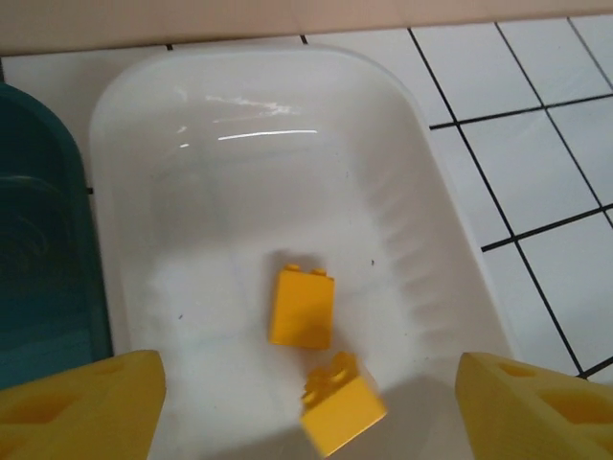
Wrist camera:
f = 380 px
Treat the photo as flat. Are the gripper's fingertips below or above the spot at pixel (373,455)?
The gripper's fingertips appear above the spot at pixel (373,455) in the photo.

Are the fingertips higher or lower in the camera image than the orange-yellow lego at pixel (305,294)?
In the camera image, the fingertips appear lower than the orange-yellow lego at pixel (305,294).

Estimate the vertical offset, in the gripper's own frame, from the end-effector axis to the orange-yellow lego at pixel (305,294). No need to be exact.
The up/down move of the end effector in its own frame that lines it up with the orange-yellow lego at pixel (305,294) is 5 centimetres down.

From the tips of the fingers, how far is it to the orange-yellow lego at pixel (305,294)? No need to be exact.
Straight-line range from the fingertips to the orange-yellow lego at pixel (305,294): 11 centimetres.

